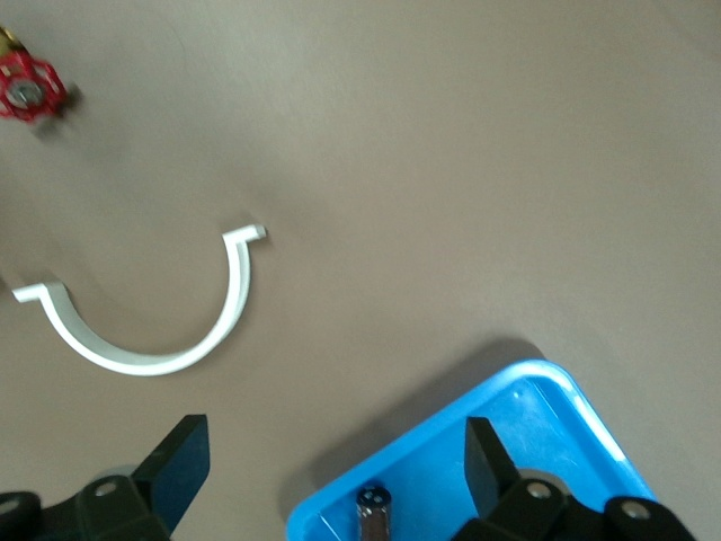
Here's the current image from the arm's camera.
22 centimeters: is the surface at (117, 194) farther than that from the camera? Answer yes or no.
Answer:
Yes
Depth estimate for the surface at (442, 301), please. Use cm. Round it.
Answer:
35 centimeters
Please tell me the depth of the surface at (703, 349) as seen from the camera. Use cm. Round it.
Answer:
35 centimeters
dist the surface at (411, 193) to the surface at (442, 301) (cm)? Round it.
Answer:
9 centimeters
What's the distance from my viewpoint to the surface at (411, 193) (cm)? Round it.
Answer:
34 centimeters
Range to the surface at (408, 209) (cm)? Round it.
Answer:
34 centimeters
